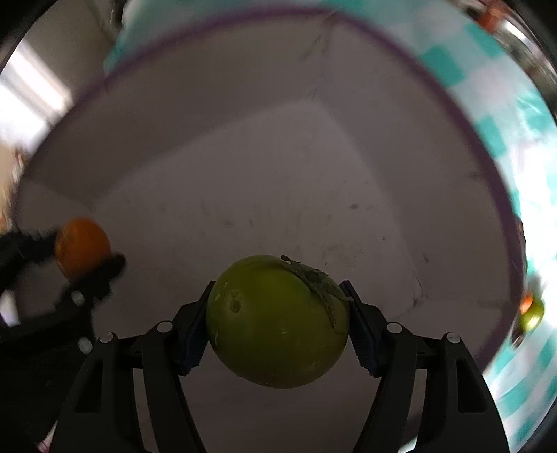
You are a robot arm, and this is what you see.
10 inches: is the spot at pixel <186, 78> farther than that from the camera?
no
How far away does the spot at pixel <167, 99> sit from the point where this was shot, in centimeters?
13.1 centimeters
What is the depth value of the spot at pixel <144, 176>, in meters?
0.194 meters
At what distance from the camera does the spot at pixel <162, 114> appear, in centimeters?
14.2 centimeters
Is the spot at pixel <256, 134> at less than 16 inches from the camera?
yes
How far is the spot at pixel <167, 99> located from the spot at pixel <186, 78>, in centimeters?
2.3 centimeters
